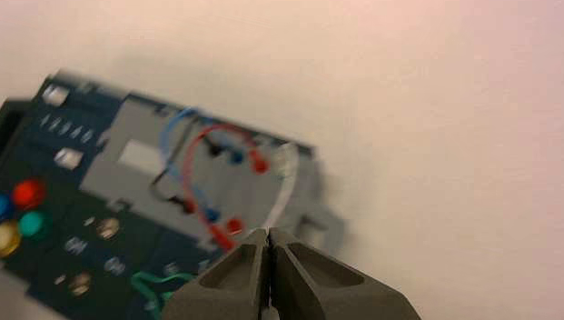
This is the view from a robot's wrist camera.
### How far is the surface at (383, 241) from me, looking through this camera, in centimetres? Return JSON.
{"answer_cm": 38.8}

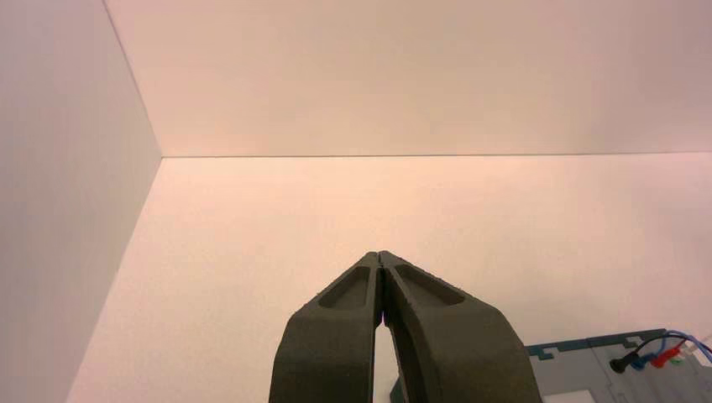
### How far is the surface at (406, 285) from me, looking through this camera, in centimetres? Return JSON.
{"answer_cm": 10.2}

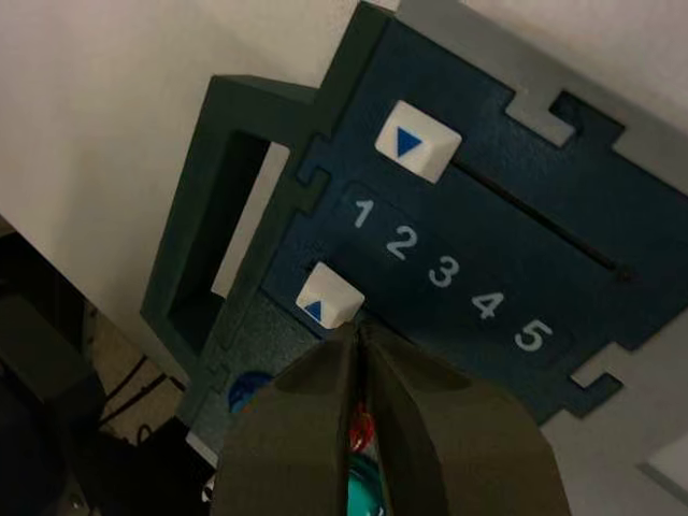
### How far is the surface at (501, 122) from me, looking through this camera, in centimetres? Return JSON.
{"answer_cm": 11.5}

